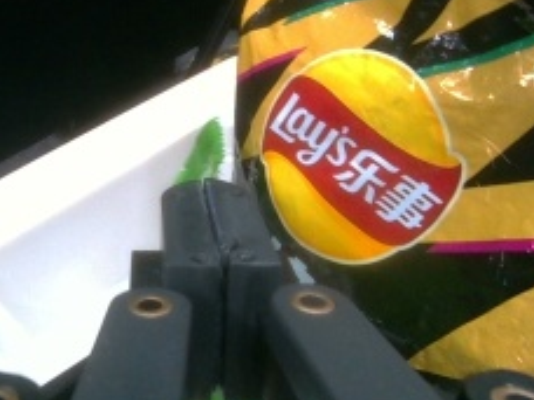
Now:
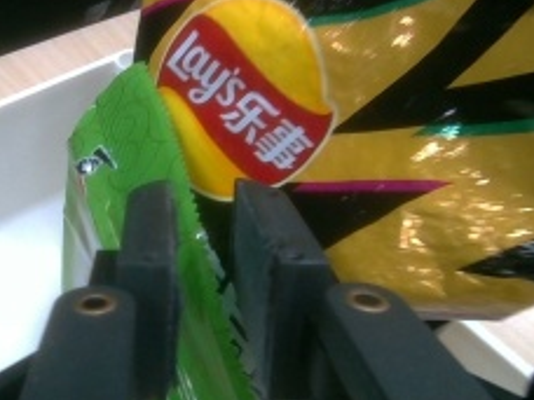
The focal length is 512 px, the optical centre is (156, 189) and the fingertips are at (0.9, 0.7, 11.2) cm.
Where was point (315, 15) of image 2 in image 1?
[425, 64]
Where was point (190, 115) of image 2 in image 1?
[301, 177]
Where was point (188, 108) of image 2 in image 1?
[297, 170]
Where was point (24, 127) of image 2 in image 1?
[134, 198]
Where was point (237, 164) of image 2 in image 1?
[358, 225]
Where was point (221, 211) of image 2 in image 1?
[345, 276]
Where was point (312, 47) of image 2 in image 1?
[428, 99]
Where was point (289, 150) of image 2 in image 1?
[415, 208]
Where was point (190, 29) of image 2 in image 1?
[290, 91]
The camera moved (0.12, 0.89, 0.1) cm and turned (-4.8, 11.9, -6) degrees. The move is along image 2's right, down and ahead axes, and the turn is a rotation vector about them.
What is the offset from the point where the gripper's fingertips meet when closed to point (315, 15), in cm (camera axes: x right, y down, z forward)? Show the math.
Match in image 1: (425, 64)
Lens distortion: small
With the camera's turn undone = (425, 64) rotated by (4.8, -11.9, 6) degrees = (318, 52)
Disparity in y = 52 - 15 = 37 px
Pixels from centre = 52 - 189 = -137 px
Depth = (focal length * move down - pixels from centre * move ahead) / disparity = (512 * 0.89 - (-137) * 0.1) / 37 = (455.68 - (-13.7)) / 37 = 469.38 / 37 = 12.7 cm
Right of the camera = (x - centre x) * depth / focal length = (315 - 156) * 12.7 / 512 = 3.9 cm
Down from the camera = (y - centre y) * depth / focal length = (15 - 189) * 12.7 / 512 = -4.3 cm
Offset = (right, down, depth) - fingertips = (3.9, -4.3, 12.7) - (0.9, 0.7, 11.2) = (3.0, -5.0, 1.5) cm
If I closed now, would that point be between the fingertips? no
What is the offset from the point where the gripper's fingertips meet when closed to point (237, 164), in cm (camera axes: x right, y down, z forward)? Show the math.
Match in image 1: (358, 225)
Lens distortion: small
With the camera's turn undone = (358, 225) rotated by (4.8, -11.9, 6) degrees = (240, 195)
Disparity in y = 195 - 164 = 31 px
Pixels from centre = 195 - 189 = 6 px
Depth = (focal length * move down - pixels from centre * move ahead) / disparity = (512 * 0.89 - 6 * 0.1) / 31 = (455.68 - 0.6) / 31 = 455.08 / 31 = 14.7 cm
Right of the camera = (x - centre x) * depth / focal length = (237 - 156) * 14.7 / 512 = 2.3 cm
Down from the camera = (y - centre y) * depth / focal length = (164 - 189) * 14.7 / 512 = -0.7 cm
Offset = (right, down, depth) - fingertips = (2.3, -0.7, 14.7) - (0.9, 0.7, 11.2) = (1.4, -1.4, 3.5) cm
If I closed now, would that point be between the fingertips? no
